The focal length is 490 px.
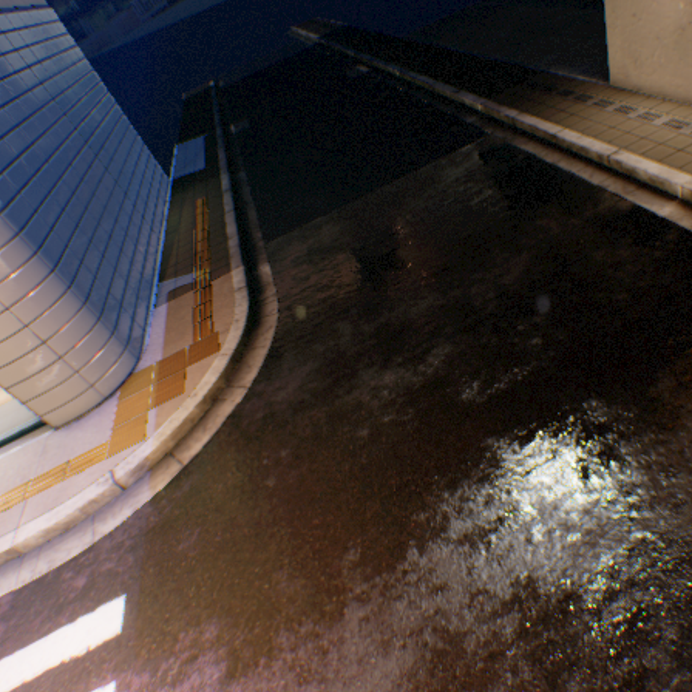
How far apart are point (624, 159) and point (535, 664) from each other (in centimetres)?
623

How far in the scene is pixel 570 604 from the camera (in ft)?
11.0

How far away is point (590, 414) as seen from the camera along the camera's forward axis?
4.22 m

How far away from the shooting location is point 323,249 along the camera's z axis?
27.5ft

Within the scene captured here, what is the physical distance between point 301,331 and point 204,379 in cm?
138

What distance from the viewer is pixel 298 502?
194 inches

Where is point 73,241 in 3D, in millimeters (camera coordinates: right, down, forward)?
(-3768, -1504, 7366)

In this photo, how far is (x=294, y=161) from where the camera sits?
12.3 m

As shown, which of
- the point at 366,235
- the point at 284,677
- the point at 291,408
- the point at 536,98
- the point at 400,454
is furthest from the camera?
the point at 536,98

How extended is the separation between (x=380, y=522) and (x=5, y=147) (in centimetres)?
673

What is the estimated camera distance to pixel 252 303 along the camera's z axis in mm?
7782

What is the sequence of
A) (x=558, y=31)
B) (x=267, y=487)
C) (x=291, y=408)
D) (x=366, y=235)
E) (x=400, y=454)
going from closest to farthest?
(x=400, y=454) → (x=267, y=487) → (x=291, y=408) → (x=366, y=235) → (x=558, y=31)

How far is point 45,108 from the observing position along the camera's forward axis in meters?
8.63

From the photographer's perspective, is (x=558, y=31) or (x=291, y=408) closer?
(x=291, y=408)

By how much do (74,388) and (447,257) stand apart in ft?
17.1

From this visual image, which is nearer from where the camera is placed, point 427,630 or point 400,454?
point 427,630

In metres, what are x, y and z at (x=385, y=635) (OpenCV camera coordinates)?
(0.32, 2.09, 3.77)

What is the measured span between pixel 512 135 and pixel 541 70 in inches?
105

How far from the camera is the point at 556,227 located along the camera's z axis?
20.5 ft

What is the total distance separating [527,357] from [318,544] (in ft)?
8.78

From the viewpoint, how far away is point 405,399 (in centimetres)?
527

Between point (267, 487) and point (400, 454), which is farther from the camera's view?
point (267, 487)

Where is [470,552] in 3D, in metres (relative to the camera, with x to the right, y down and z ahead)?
(0.99, 1.59, 3.89)
